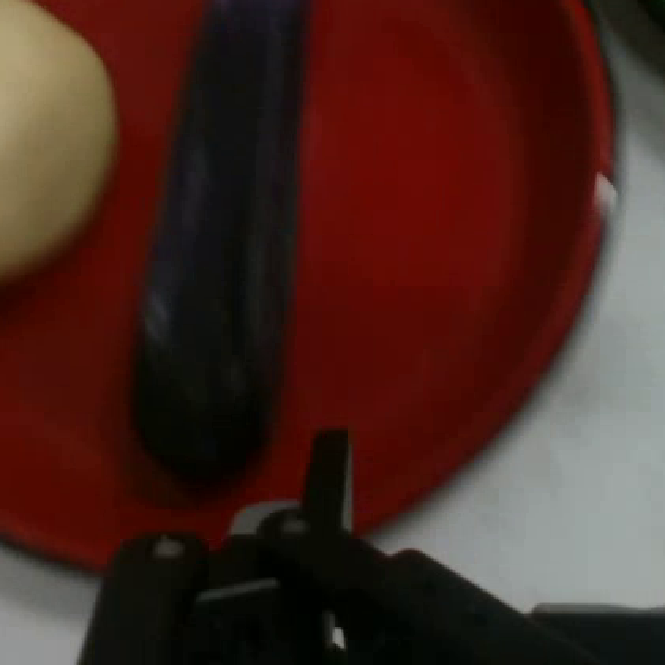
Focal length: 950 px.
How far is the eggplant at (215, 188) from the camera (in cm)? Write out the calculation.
Physical size ~ 3.9 cm
Edge pixels: (167, 182), (296, 198)
Size in the image = sqrt((296 - 167)**2 + (198 - 182)**2) = 130 px
Distance = focal length * physical size / size in the image = 950 * 3.9 / 130 = 28.5 cm
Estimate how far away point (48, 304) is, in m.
0.306
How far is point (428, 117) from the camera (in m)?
0.308
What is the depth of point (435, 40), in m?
0.313
